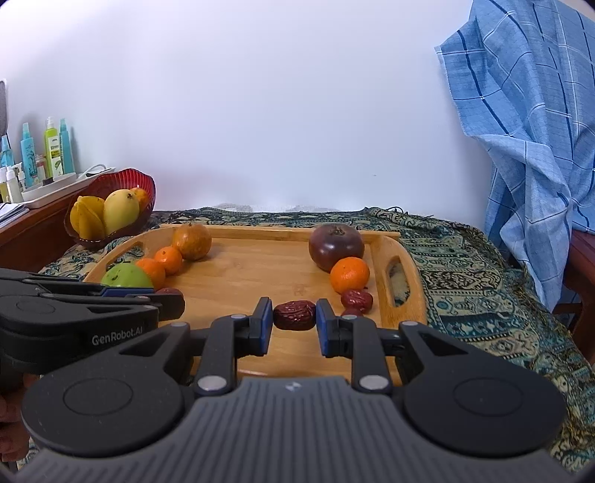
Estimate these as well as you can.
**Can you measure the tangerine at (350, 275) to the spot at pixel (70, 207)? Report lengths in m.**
0.585 m

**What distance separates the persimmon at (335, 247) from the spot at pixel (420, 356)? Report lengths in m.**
0.235 m

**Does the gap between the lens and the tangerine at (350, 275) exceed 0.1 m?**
yes

